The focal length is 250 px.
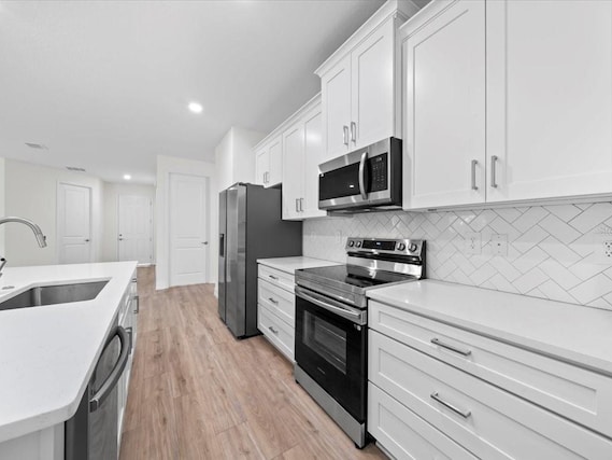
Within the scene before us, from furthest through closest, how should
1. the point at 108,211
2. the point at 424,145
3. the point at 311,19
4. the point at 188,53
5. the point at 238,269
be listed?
the point at 108,211, the point at 238,269, the point at 188,53, the point at 311,19, the point at 424,145

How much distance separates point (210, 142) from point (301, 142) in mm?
2515

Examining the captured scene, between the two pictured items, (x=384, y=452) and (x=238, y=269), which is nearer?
(x=384, y=452)

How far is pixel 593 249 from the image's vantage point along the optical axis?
108 centimetres

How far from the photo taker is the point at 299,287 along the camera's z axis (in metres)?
1.92

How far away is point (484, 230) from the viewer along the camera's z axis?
1426 mm

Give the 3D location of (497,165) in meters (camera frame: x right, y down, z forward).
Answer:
(0.86, -0.29, 1.13)

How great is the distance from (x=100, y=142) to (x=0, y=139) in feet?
4.86

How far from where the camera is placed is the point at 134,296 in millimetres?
2148

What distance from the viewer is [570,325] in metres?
0.88

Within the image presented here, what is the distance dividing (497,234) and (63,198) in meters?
8.67

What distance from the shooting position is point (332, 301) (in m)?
1.56

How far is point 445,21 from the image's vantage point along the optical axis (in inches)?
50.5

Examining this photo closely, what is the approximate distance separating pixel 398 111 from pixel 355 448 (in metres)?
1.93

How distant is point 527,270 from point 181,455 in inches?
80.1

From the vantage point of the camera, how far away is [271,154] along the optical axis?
10.2ft

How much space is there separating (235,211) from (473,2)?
2422 millimetres

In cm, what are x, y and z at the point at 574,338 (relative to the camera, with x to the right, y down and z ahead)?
(84, 34, 78)

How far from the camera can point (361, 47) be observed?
1668 mm

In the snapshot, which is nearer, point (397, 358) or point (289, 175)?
point (397, 358)

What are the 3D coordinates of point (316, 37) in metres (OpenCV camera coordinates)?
(0.09, -1.50, 1.98)

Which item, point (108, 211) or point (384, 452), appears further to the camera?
point (108, 211)

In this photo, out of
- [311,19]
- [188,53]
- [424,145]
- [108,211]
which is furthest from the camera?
[108,211]
